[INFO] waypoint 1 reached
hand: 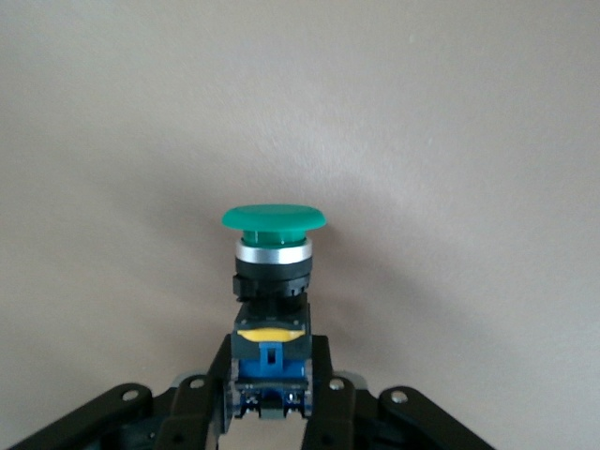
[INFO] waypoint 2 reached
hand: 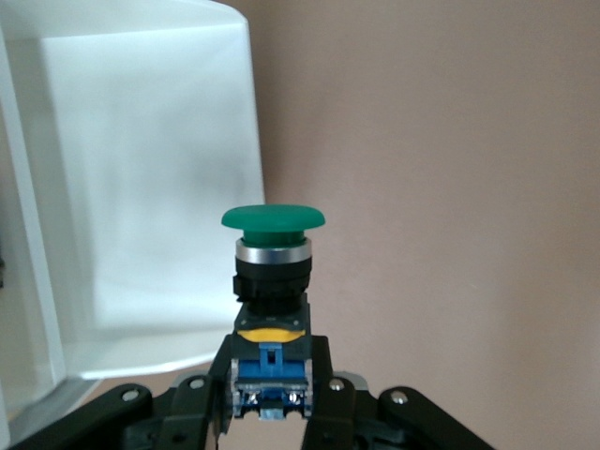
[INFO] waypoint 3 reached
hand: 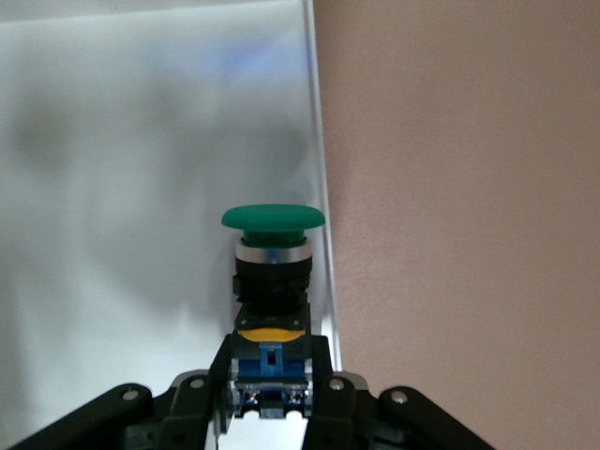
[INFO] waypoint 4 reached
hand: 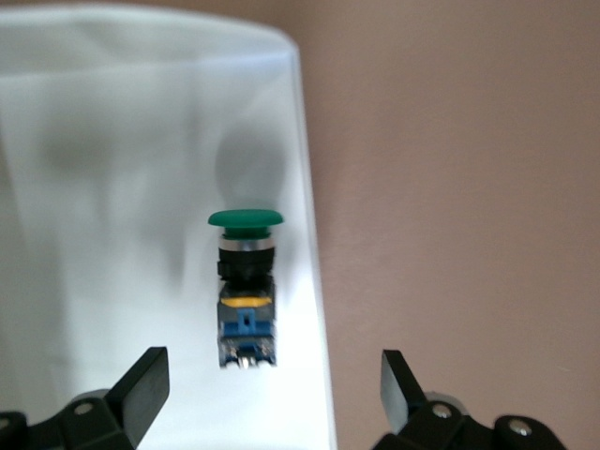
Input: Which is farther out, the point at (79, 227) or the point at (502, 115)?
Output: point at (502, 115)
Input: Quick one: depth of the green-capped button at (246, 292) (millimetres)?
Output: 181
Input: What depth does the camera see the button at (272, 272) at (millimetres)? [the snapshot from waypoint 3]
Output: 126
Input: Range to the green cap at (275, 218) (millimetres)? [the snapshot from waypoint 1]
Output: 126
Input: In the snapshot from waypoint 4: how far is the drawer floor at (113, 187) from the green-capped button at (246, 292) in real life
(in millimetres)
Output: 97
